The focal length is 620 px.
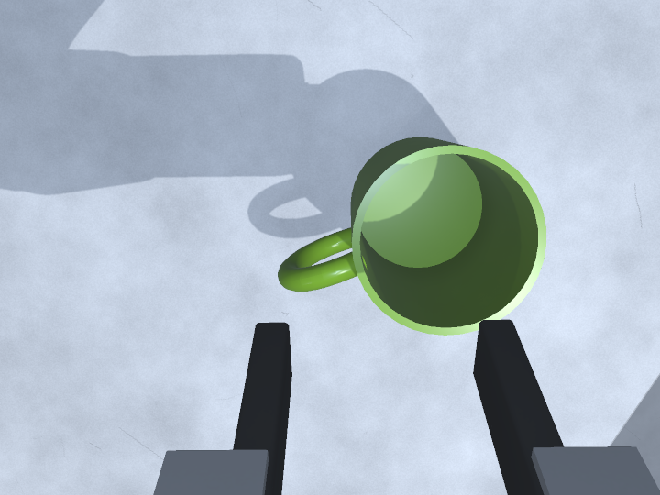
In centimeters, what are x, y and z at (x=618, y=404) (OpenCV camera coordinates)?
(16.1, 8.8, 34.8)

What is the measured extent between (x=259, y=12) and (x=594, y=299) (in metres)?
0.231

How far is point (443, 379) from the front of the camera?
0.347m

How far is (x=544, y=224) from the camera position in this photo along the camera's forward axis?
8.92 inches

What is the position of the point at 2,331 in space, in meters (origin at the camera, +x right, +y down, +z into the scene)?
(-0.184, 0.047, 0.349)

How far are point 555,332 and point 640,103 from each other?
127 millimetres

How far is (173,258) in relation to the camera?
33.8 centimetres

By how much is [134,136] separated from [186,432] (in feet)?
0.555

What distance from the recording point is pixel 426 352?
0.344m

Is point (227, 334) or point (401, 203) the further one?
point (227, 334)

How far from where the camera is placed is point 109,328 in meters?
0.347

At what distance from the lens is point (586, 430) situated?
1.152 ft

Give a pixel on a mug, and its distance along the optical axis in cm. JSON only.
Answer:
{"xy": [433, 237], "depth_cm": 32.7}

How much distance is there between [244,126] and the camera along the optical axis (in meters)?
0.322

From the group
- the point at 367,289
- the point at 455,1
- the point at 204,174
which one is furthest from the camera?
the point at 204,174

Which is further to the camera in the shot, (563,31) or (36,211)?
(36,211)

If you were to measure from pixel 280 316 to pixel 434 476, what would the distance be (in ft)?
0.425

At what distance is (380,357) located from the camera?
0.346m
